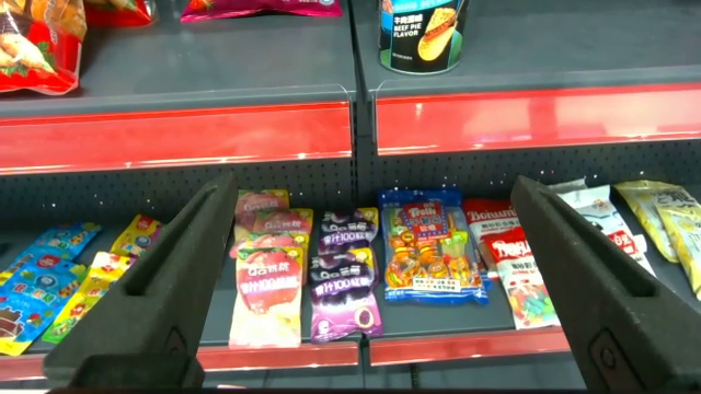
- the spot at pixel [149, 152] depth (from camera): 26.0 centimeters
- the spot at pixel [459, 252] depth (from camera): 60.8 centimeters
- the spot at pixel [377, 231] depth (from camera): 67.3 centimeters
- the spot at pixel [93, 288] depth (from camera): 64.4 centimeters
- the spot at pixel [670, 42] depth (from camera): 29.5 centimeters
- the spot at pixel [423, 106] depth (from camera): 24.8 centimeters
